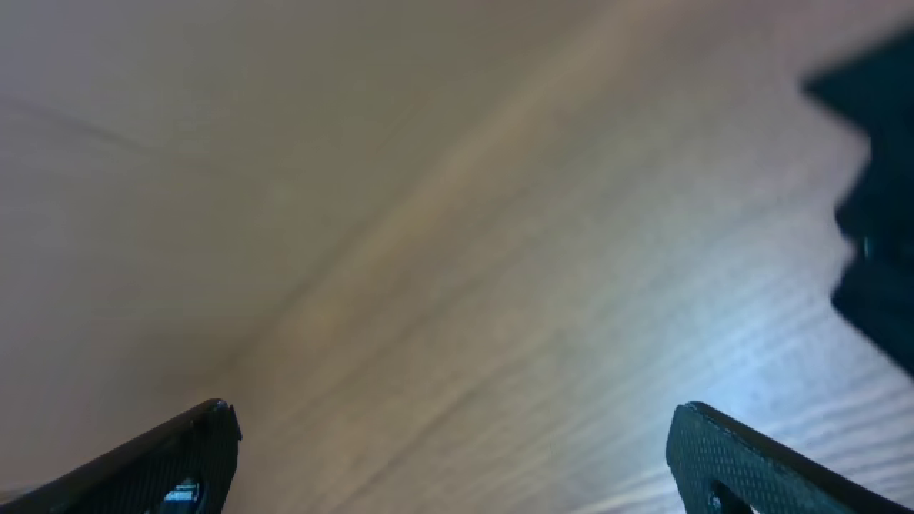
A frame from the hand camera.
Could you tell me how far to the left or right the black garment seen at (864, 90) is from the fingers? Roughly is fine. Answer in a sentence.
To line the gripper up with the black garment seen at (864, 90), it needs to move 26 cm right.

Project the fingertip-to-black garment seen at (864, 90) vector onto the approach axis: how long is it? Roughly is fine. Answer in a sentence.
For the fingertips to be even with the black garment seen at (864, 90), the arm must advance 24 cm.

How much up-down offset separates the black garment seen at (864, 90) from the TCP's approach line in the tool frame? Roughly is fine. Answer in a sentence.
Relative to where the jaws point in the wrist view, the black garment seen at (864, 90) is 4 cm up.

